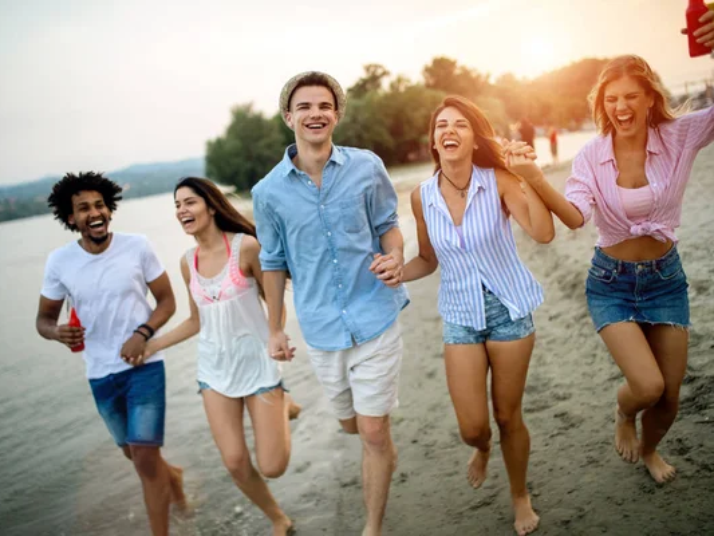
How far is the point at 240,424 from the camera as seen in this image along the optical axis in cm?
380

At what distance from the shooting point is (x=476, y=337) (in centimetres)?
320

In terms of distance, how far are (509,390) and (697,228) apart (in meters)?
5.34

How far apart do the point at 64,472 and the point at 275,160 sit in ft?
207

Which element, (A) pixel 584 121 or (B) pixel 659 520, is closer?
(B) pixel 659 520

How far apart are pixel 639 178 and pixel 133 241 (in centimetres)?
354

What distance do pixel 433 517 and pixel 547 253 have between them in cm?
633

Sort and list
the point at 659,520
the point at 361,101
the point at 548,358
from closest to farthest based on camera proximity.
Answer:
1. the point at 659,520
2. the point at 548,358
3. the point at 361,101

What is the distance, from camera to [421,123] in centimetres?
7428

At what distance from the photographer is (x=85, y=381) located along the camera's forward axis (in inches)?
392

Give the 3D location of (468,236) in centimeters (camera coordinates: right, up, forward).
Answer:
(63, 18, 317)

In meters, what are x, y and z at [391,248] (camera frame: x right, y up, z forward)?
(0.22, 0.13, 3.57)

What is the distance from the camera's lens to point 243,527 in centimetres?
457

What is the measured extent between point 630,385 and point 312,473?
2.91 meters

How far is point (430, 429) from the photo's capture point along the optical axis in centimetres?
510

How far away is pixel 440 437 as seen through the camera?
4905mm

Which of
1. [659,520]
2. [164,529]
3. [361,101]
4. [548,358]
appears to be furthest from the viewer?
[361,101]

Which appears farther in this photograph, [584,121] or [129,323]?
[584,121]

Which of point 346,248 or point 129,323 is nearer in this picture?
point 346,248

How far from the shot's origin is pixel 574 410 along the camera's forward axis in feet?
15.1

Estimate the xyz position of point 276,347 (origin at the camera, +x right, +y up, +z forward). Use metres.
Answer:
(-0.52, -0.51, 3.52)

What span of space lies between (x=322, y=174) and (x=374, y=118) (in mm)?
72434

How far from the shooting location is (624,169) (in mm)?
3310
